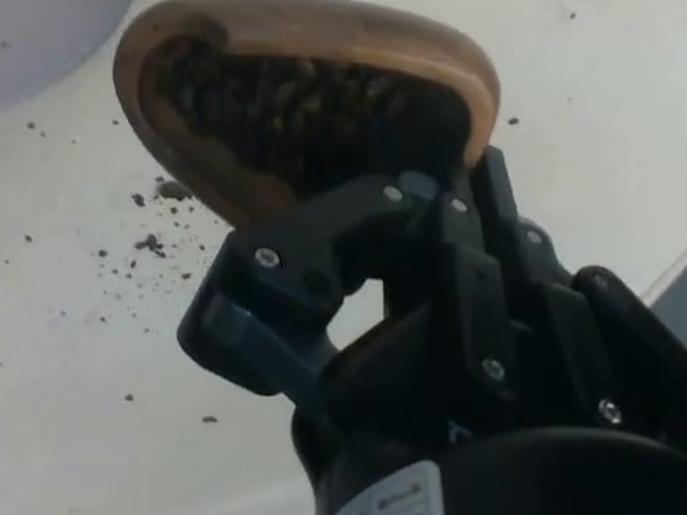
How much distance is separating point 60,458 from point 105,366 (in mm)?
71

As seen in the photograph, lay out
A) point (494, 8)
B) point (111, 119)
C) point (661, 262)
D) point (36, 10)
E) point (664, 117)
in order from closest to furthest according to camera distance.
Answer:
point (36, 10) → point (111, 119) → point (494, 8) → point (664, 117) → point (661, 262)

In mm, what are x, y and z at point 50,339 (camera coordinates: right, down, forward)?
(-137, 38, 435)

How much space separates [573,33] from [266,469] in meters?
0.325

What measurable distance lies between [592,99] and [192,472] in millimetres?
314

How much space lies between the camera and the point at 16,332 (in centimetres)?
42.1

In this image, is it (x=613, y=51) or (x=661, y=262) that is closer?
(x=613, y=51)

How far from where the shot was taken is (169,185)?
1.330 ft

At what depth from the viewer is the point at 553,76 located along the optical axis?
470 mm

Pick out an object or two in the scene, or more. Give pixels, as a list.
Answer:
- cup (295, 91)

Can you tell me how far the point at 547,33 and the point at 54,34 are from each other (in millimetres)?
247

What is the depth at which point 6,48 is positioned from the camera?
0.939 ft

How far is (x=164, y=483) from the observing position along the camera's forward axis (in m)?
0.558

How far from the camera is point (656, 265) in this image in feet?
2.119

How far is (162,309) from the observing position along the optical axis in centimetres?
45.5

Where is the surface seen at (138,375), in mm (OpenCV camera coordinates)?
(-106, 61, 481)

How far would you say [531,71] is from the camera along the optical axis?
1.512ft

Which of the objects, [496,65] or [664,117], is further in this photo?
[664,117]
